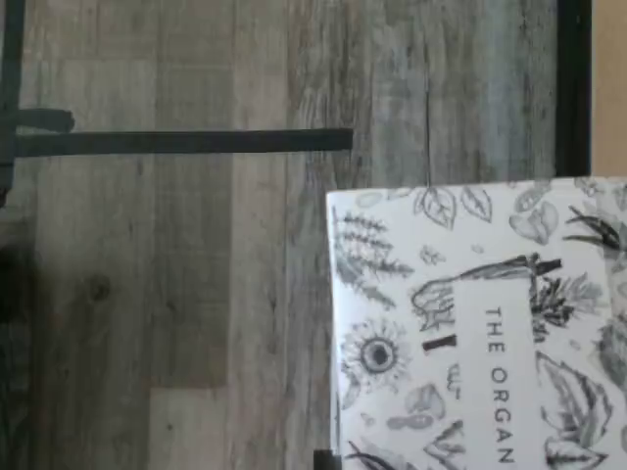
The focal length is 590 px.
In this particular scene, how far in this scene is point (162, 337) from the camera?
1.621 feet

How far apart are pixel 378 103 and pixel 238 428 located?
29.4cm

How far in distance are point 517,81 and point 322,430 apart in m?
0.331

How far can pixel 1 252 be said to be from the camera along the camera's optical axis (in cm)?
50.1

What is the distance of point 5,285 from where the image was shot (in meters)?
0.500

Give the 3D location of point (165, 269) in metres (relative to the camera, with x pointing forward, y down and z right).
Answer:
(0.497, 0.020, -0.132)

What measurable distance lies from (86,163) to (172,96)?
0.092m

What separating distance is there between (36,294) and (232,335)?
0.552ft

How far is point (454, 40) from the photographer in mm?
499

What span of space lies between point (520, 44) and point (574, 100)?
65mm

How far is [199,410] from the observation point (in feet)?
1.607

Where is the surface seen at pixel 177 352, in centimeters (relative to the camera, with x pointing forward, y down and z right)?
(49.3, 8.8, -12.0)

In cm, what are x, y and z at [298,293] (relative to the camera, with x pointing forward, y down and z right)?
(49.3, 4.0, -2.0)

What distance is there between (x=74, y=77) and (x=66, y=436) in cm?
30.1

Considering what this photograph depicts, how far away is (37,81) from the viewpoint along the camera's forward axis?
0.508m

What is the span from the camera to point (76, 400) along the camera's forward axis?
0.493 metres

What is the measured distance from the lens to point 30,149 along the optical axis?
505 mm

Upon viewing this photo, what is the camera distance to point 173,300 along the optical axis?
19.52 inches
